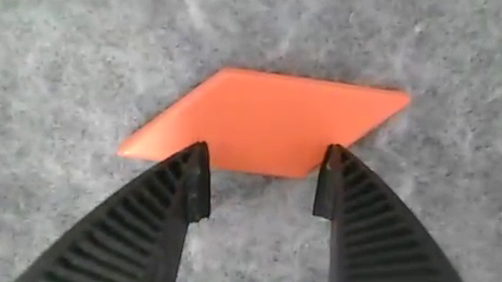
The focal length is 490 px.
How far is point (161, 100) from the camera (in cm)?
13.1
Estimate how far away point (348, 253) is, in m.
0.090
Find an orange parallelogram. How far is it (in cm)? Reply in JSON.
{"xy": [264, 117], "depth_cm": 12.5}
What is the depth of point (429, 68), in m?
0.131
